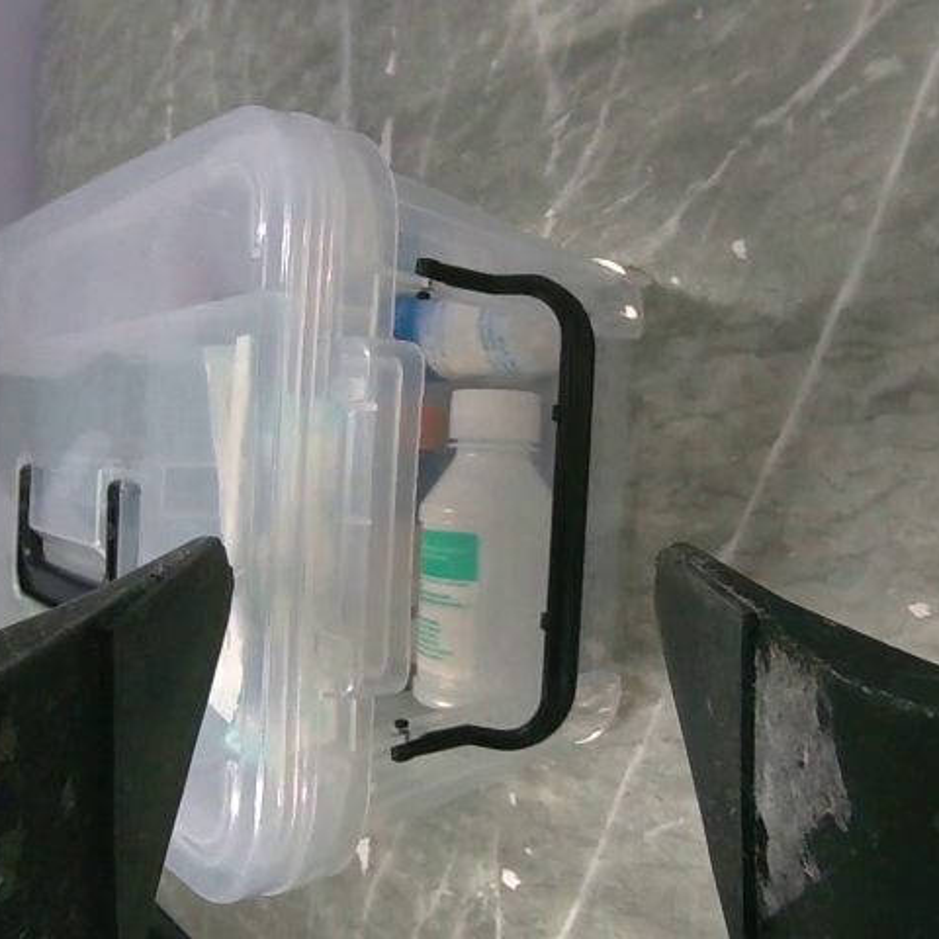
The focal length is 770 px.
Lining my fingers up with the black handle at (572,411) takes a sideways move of 0.025m right.
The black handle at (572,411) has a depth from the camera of 0.174m.
